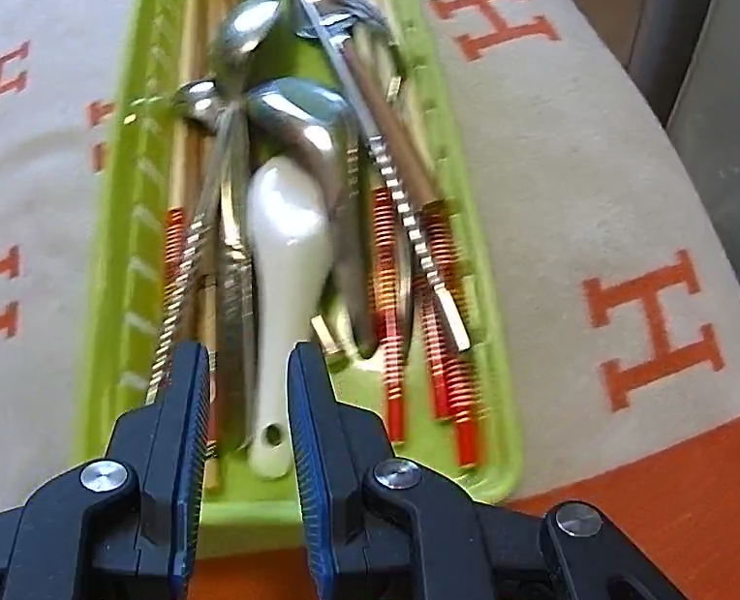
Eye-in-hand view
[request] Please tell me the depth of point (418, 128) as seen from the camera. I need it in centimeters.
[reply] 21.5
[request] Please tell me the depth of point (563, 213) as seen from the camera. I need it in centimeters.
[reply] 20.8
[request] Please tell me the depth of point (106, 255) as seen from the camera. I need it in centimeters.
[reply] 17.5
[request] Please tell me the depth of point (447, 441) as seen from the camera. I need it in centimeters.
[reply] 18.3
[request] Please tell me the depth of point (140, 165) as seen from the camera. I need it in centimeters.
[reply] 20.4
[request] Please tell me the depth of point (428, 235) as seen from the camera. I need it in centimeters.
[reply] 19.0
